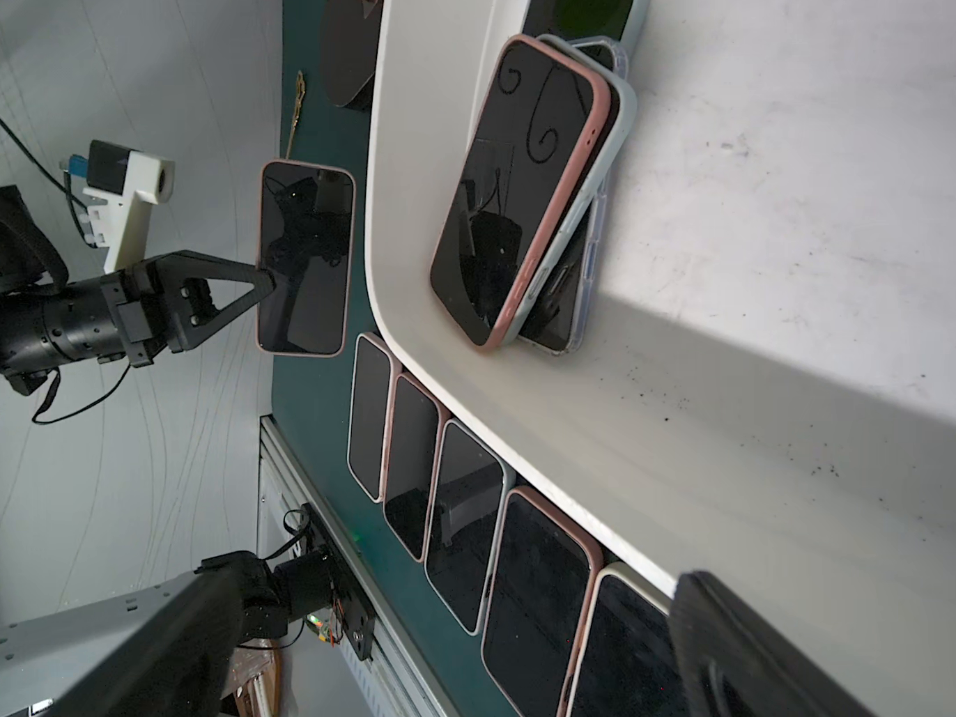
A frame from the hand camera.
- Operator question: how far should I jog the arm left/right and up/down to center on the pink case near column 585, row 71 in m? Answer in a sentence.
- Before approaching the pink case near column 585, row 71, the arm must first move 0.063 m to the right and 0.094 m up.
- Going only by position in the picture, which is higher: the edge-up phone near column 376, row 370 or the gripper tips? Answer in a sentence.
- In the picture, the edge-up phone near column 376, row 370 appears higher than the gripper tips.
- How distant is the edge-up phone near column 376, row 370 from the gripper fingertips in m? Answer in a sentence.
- Distance from the claw tips to the edge-up phone near column 376, row 370 is estimated at 0.365 m.
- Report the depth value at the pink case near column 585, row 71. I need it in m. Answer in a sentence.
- The z-distance from the camera to the pink case near column 585, row 71 is 0.214 m.
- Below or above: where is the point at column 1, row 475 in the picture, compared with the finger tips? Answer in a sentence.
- In the picture, the point at column 1, row 475 is above the finger tips.
